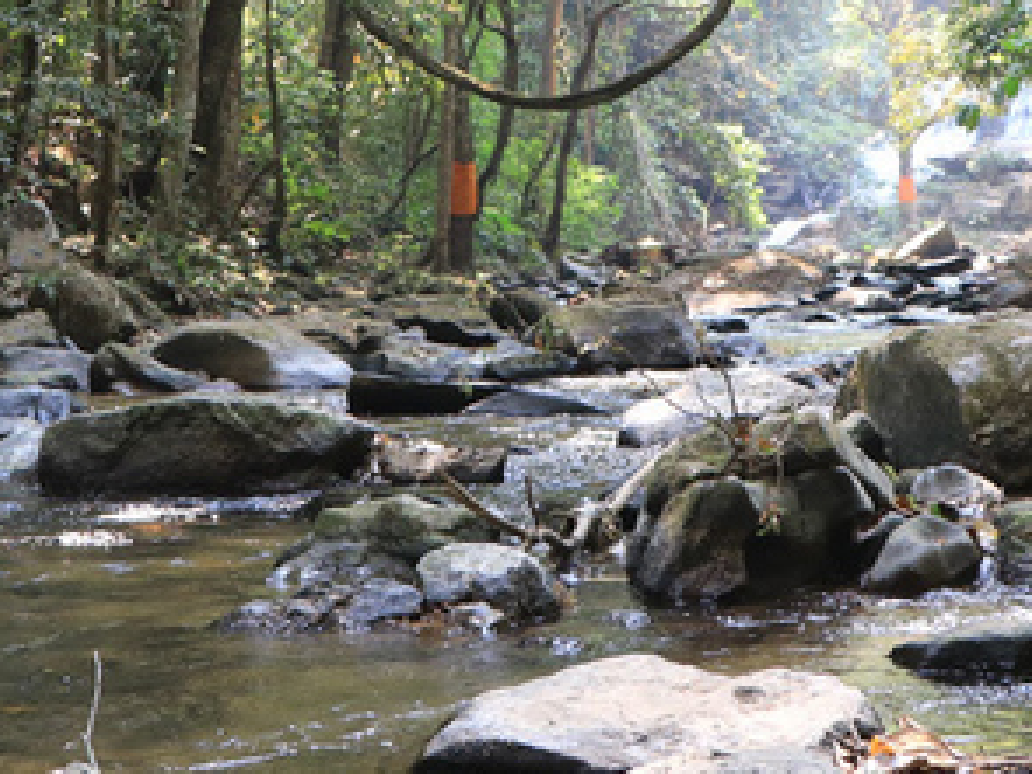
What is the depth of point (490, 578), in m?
4.207
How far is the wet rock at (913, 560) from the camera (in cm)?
431.2
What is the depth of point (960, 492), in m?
5.152
